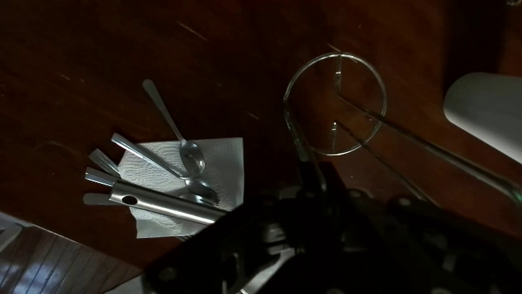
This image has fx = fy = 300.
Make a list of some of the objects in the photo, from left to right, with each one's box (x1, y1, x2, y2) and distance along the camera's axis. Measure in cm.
1. stainless steel utensil handle: [83, 193, 120, 205], 41.6 cm
2. stainless steel utensil handle: [85, 167, 119, 187], 40.4 cm
3. stainless steel utensil handle: [88, 149, 121, 178], 39.4 cm
4. stainless steel utensil handle: [109, 181, 227, 225], 30.0 cm
5. stainless steel utensil handle: [111, 133, 188, 179], 39.5 cm
6. metal spoon: [111, 133, 220, 205], 41.3 cm
7. white paper napkin: [119, 138, 244, 238], 41.2 cm
8. metal spoon: [142, 79, 205, 176], 40.0 cm
9. stainless steel utensil handle: [142, 79, 185, 141], 36.4 cm
10. white cylindrical object: [444, 72, 522, 163], 32.2 cm

